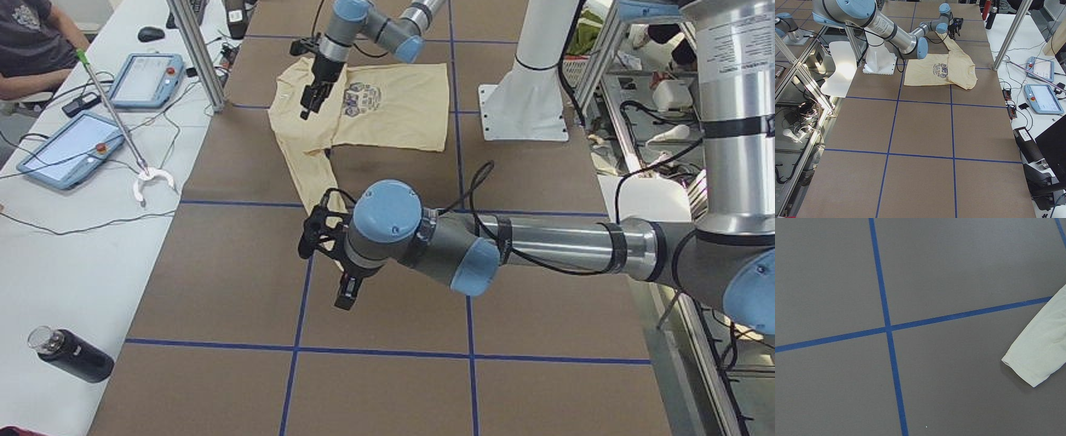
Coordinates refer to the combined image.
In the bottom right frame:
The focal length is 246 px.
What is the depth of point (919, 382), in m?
0.418
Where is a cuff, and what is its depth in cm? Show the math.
Position in the image: (1025, 371)
Opposite edges: (1001, 359), (1040, 383)
Size in the image = sqrt((1040 - 1001)^2 + (383 - 359)^2) = 46 px
Physical size ≈ 8.0 cm
Depth = focal length * physical size / size in the image = 246 * 8.0 / 46 = 42.8 cm
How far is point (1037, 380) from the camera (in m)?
0.436
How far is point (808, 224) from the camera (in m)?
0.472
